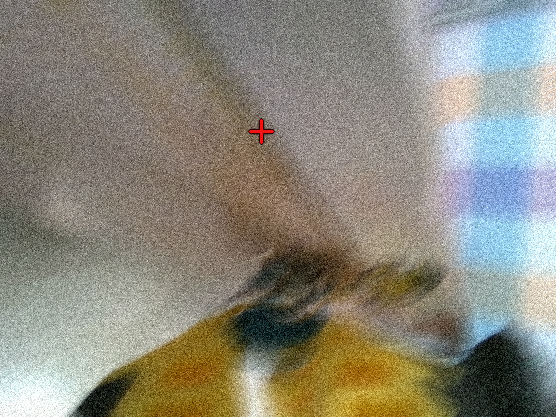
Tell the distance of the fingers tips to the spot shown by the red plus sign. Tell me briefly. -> 6.6 cm.
